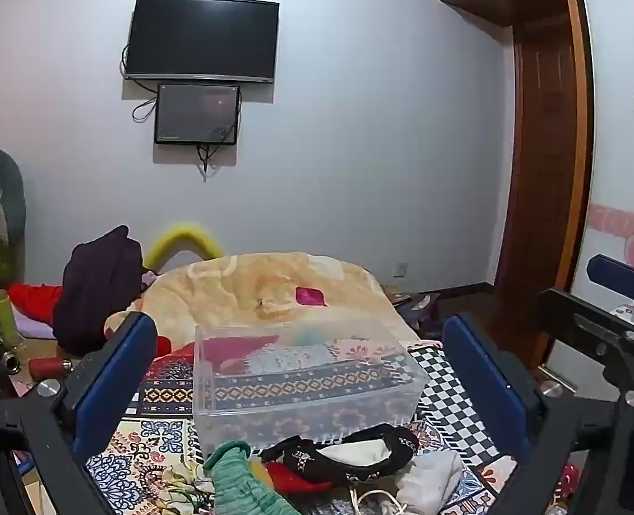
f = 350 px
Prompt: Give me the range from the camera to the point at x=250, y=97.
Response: The camera is 1.55 meters from the point at x=250, y=97.

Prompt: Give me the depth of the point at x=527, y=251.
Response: About 2.09 meters.

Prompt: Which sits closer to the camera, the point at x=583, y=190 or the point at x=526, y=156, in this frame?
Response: The point at x=583, y=190 is closest.

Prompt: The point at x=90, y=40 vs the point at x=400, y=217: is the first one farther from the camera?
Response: No

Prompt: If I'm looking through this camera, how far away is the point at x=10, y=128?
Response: Around 1.15 meters.

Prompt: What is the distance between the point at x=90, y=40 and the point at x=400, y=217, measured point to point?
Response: They're about 2.01 meters apart.

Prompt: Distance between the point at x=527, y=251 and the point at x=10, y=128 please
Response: My estimate is 3.24 meters.

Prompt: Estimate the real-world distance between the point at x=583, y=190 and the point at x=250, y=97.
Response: About 1.60 meters.

